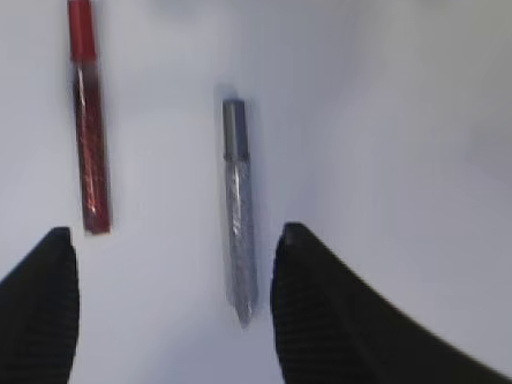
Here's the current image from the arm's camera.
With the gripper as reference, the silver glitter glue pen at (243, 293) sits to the right.
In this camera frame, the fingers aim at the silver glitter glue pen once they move down.
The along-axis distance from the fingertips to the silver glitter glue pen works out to 14.7 centimeters.
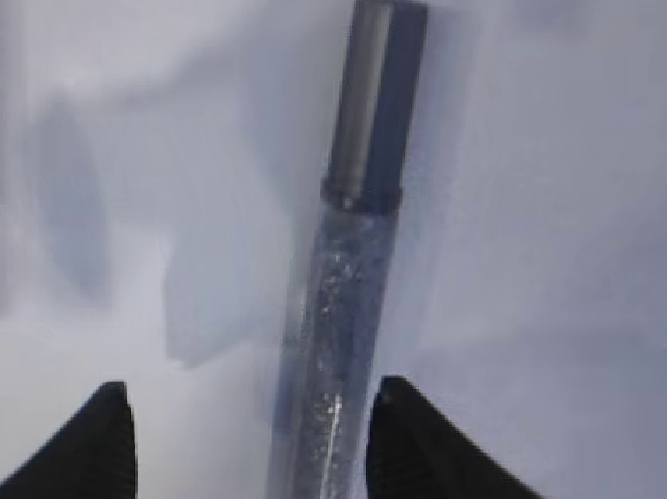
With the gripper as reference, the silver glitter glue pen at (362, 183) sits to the right.
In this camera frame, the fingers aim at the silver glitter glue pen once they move up.
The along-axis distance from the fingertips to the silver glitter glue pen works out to 0.7 centimeters.
